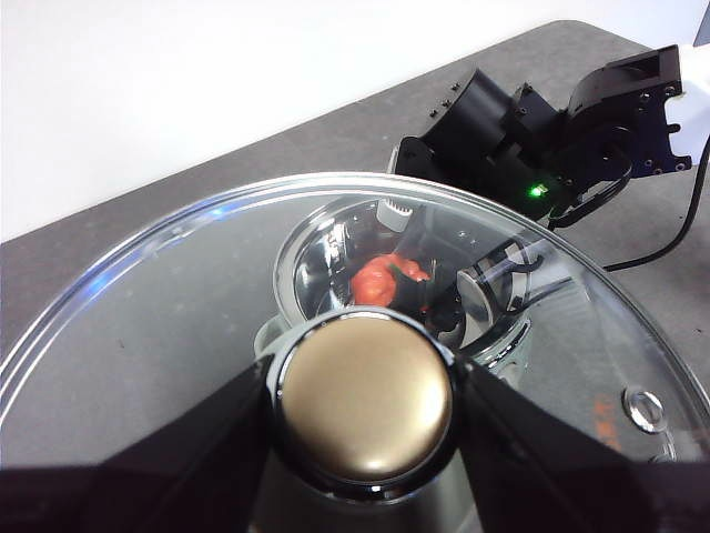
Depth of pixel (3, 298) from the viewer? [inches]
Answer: Pixel (3, 298) appears at a camera distance of 27.0 in.
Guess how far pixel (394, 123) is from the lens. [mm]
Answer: Along the camera's viewing axis, pixel (394, 123) is 881 mm out.
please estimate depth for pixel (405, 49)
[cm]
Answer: Pixel (405, 49) lies at roughly 94.3 cm from the camera.
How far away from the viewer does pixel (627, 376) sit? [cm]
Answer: Relative to the camera, pixel (627, 376) sits at a depth of 18.0 cm.
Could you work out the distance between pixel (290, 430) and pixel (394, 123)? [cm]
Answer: In the real scene, pixel (290, 430) and pixel (394, 123) are separated by 83.2 cm, point to point.
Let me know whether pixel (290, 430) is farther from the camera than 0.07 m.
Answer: Yep
